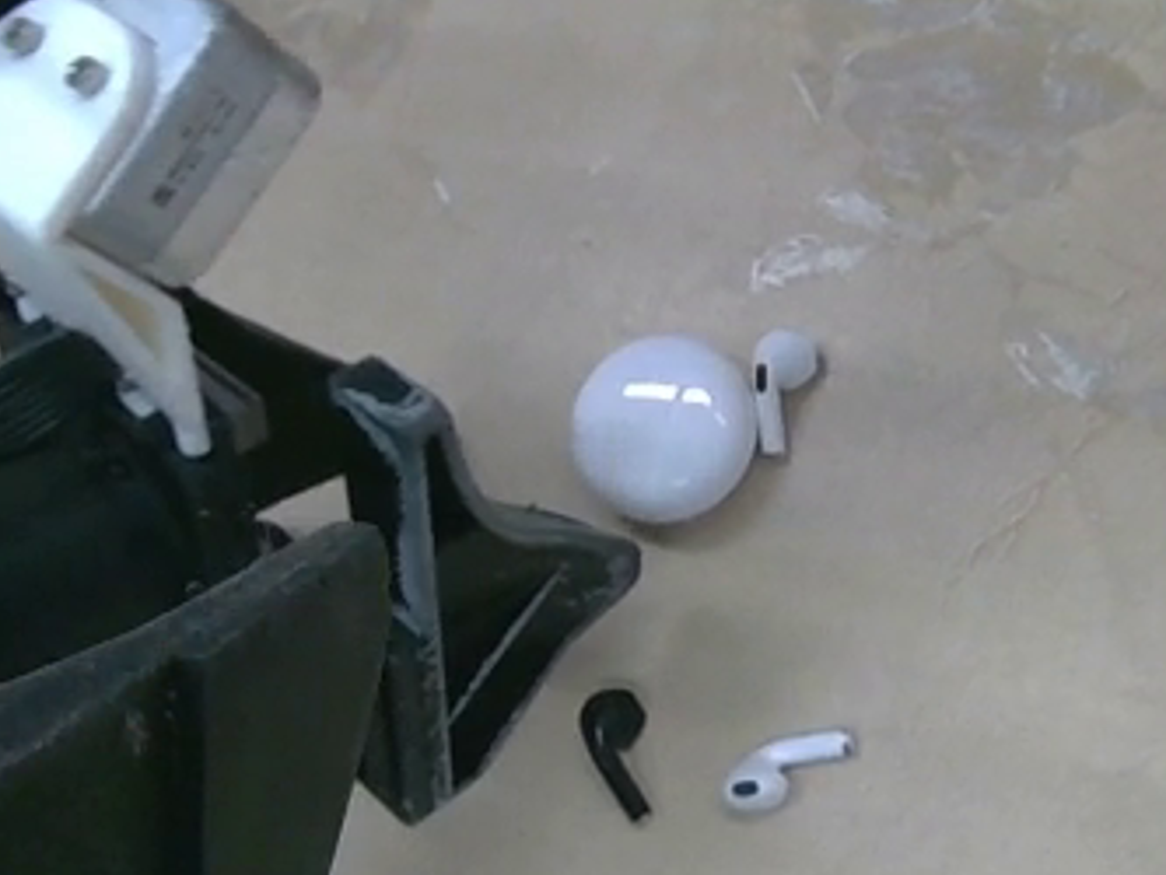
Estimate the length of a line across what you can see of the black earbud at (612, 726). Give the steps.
Actual size ≈ 2.5 cm
Opposite edges: (611, 690), (615, 795)
Size in the image = √((615 − 611)² + (795 − 690)²) = 105 px
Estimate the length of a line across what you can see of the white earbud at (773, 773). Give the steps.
Actual size ≈ 3.2 cm
Opposite edges: (728, 806), (837, 729)
Size in the image = √((837 − 728)² + (806 − 729)²) = 133 px
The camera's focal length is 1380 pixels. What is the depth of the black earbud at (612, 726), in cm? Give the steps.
Depth = focal length × actual size / size in the image = 1380 × 2.5 / 105 = 32.9 cm
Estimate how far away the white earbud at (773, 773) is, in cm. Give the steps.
Depth = focal length × actual size / size in the image = 1380 × 3.2 / 133 = 33.2 cm
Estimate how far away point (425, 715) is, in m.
0.261
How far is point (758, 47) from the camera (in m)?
0.401
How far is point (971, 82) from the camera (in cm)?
37.9
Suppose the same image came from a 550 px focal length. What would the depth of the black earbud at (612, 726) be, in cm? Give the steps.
Depth = focal length × actual size / size in the image = 550 × 2.5 / 105 = 13.1 cm
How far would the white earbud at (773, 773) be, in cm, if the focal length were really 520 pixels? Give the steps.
Depth = focal length × actual size / size in the image = 520 × 3.2 / 133 = 12.5 cm
